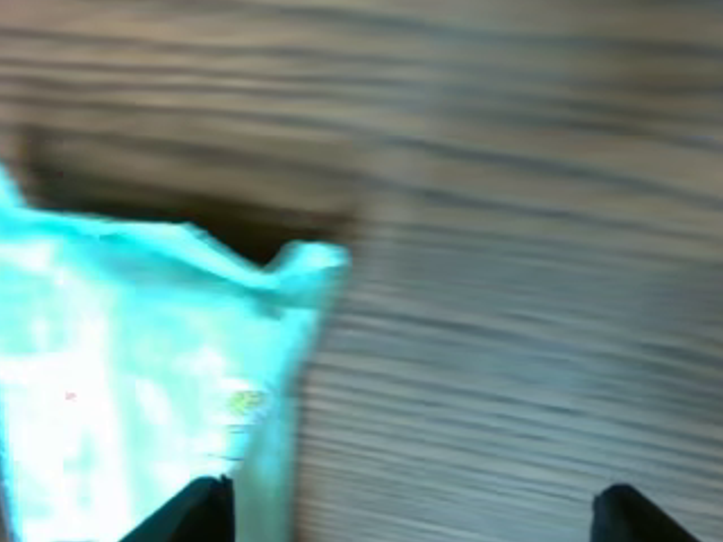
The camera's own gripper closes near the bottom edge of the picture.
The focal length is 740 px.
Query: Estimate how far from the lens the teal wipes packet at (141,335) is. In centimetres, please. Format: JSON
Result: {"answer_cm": 14.6}
